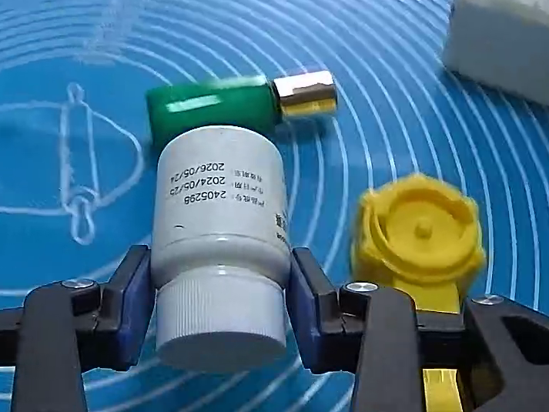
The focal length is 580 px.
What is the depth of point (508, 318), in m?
0.080
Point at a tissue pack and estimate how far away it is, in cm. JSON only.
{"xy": [539, 26], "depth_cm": 22.1}
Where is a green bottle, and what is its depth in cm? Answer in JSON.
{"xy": [252, 102], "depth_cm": 22.2}
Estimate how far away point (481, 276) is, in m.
0.186
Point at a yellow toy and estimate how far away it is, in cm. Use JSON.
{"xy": [419, 231], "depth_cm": 17.4}
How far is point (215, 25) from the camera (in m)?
0.294
